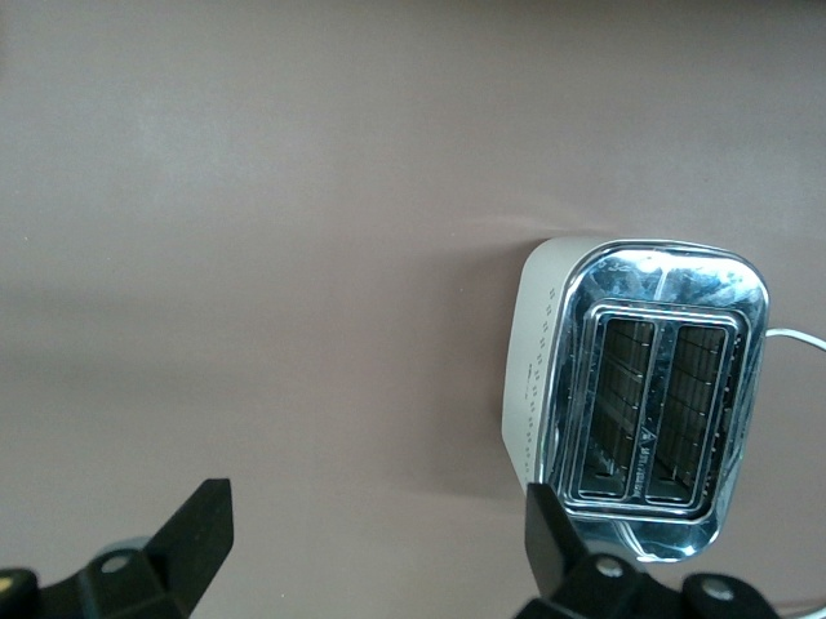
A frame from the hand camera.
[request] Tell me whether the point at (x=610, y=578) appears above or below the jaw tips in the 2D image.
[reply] below
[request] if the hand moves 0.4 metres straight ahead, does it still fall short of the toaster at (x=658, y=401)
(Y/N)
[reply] N
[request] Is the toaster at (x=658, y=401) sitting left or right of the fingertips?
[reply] right
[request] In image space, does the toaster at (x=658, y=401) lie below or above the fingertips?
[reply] above
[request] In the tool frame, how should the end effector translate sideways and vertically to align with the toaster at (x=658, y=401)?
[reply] right 0.190 metres and down 0.029 metres
